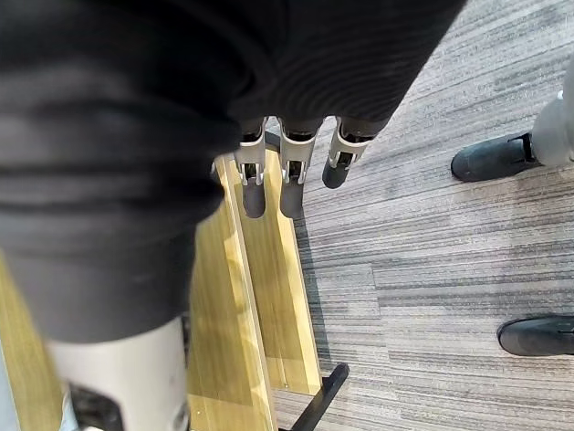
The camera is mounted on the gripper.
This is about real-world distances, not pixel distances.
distance from pixel (x=460, y=279) to pixel (x=199, y=239)?
about 47.4 centimeters
Distance of pixel (x=441, y=334) from the lens?
about 53.6 centimeters
how far is pixel (x=331, y=384) from pixel (x=441, y=334) in real life
about 24.3 centimeters
Which would the camera see as farther away: pixel (x=266, y=259) or pixel (x=199, y=239)?
pixel (x=266, y=259)
